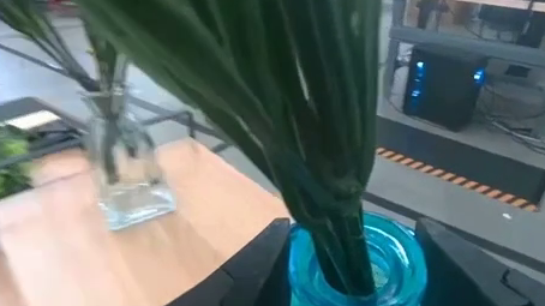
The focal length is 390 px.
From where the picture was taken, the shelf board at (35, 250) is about thirty centimetres away.
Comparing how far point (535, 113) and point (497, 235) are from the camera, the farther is point (535, 113).
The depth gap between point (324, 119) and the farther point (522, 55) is two hundred forty centimetres.
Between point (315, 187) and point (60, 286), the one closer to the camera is point (315, 187).
